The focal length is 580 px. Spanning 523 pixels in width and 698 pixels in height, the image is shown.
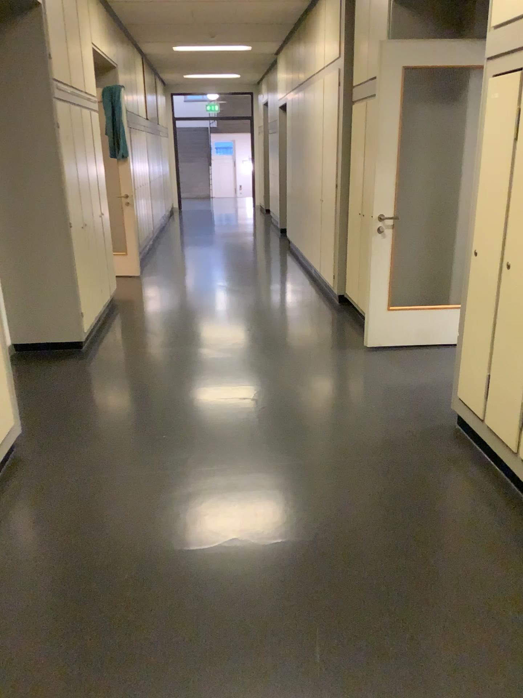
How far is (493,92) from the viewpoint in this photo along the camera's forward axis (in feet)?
8.41

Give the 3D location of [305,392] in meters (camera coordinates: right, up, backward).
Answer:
(0.28, -0.33, -3.67)

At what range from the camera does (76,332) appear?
4.54 m

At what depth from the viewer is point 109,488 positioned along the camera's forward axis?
2.68 meters

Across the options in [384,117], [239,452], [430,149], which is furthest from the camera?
[430,149]

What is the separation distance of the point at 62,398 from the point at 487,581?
2.65 metres

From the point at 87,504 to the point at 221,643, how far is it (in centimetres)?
101

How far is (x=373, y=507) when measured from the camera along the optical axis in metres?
2.48

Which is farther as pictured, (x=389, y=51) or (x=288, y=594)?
(x=389, y=51)

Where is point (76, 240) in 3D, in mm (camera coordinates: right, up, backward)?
(-1491, 821, -4672)

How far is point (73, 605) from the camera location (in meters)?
1.99

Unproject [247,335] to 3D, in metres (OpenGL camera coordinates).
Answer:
(-0.10, 0.05, -4.75)

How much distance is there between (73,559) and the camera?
2215 millimetres

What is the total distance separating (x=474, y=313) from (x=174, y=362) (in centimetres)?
220

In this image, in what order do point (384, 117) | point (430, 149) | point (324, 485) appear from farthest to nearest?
1. point (430, 149)
2. point (384, 117)
3. point (324, 485)

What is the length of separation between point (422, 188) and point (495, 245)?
187 centimetres

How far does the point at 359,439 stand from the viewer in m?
3.07

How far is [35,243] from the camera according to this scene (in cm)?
430

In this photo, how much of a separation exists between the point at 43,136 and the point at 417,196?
2.74 meters

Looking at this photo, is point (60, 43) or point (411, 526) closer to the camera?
point (411, 526)

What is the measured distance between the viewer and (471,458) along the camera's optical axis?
2846 mm

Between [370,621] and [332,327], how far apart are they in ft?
10.5

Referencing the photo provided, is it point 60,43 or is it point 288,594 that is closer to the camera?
point 288,594
